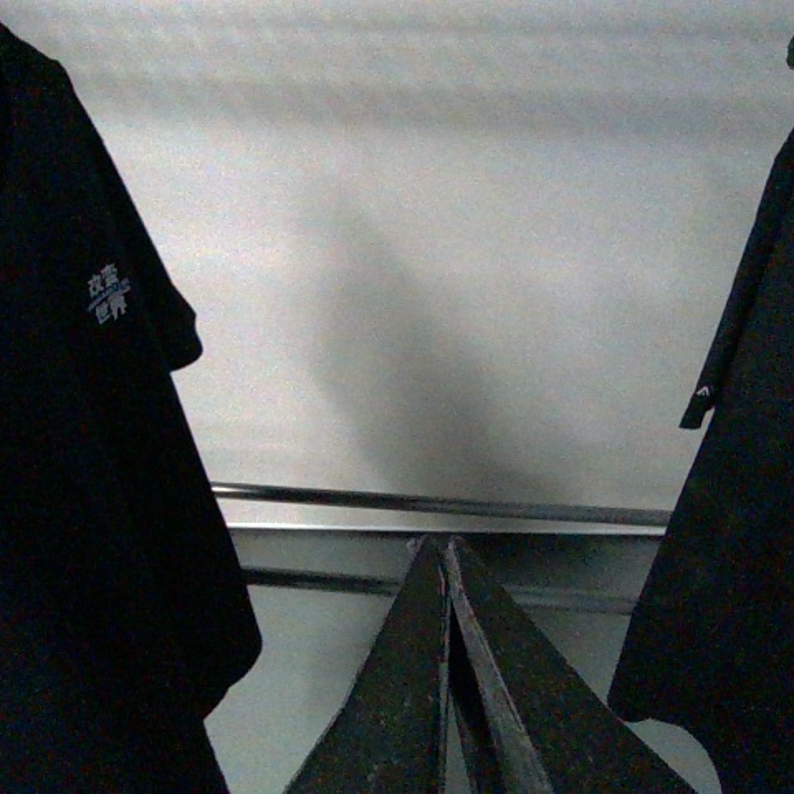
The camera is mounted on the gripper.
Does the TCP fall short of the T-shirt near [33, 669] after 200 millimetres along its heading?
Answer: no
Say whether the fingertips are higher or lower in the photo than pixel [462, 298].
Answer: The fingertips are lower in the photo.
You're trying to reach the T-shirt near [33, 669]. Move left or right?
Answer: Easy: left.
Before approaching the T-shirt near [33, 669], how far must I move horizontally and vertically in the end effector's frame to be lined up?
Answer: Move 165 millimetres left and 188 millimetres down.
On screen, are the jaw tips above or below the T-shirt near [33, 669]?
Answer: In the image, the jaw tips are above the T-shirt near [33, 669].
